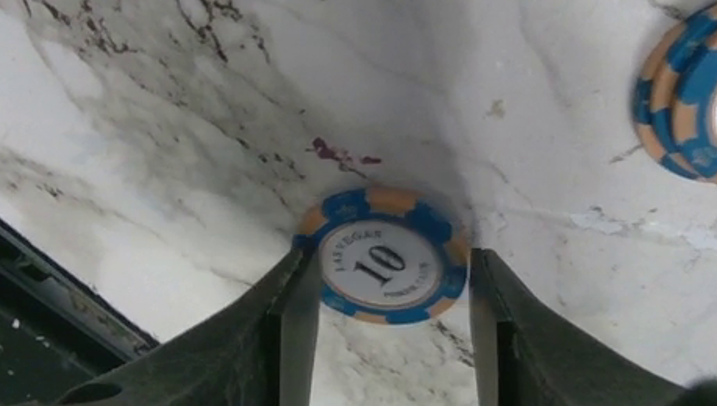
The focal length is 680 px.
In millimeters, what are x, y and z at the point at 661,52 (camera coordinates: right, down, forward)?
(55, -27, 117)

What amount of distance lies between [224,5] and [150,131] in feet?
0.11

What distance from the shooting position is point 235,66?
0.423 ft

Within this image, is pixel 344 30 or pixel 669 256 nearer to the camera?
pixel 344 30

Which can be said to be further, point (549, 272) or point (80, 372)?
point (80, 372)

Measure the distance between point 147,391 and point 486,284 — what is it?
62 mm

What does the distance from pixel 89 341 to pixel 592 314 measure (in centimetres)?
13.3

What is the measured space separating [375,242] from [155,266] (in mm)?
54

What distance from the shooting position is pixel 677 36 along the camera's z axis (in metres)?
0.11

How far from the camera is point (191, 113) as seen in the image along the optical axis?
137 millimetres

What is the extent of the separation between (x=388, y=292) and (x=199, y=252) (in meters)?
0.04

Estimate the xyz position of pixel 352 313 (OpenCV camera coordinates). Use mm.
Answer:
(-1, 26, 165)

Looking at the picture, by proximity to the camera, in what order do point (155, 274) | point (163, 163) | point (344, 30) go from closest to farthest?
point (344, 30)
point (163, 163)
point (155, 274)

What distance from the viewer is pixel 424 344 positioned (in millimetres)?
177

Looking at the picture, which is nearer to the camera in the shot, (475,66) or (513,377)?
(513,377)

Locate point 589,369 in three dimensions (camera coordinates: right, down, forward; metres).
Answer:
(0.027, 0.020, 0.079)

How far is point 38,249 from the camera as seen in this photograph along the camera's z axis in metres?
0.17

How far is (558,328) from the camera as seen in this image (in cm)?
9.5

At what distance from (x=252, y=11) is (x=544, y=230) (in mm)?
77

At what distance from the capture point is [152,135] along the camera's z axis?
0.14 metres

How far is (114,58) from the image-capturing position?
130 millimetres

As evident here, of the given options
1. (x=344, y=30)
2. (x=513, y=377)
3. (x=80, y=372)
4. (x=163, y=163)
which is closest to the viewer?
(x=513, y=377)

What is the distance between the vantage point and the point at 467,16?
0.12 m
